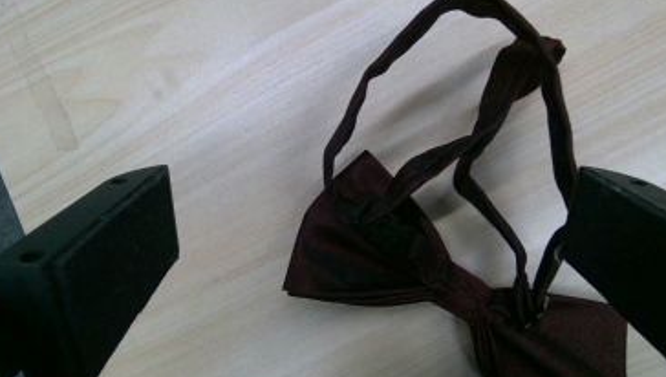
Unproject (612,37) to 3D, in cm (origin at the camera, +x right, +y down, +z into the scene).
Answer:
(10.8, -5.8, 14.9)

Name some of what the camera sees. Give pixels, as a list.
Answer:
- bow tie (385, 257)

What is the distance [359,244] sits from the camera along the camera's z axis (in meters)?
0.141

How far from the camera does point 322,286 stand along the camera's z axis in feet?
0.464

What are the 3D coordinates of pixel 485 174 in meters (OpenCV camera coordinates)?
(0.059, -0.005, 0.151)

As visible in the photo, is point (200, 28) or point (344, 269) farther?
point (200, 28)

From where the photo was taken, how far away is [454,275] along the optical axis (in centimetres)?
14.3

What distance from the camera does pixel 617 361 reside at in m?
0.136

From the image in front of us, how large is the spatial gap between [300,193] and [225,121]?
1.67 inches

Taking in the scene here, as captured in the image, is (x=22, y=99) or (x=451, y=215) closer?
(x=451, y=215)

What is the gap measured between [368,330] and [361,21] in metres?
0.121

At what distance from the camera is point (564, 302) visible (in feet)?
0.459

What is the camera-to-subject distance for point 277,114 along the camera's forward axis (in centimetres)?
15.9

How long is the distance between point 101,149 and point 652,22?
22.5cm

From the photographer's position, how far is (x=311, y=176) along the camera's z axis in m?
0.156

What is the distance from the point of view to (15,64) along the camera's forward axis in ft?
0.566

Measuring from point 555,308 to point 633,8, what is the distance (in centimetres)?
11.9
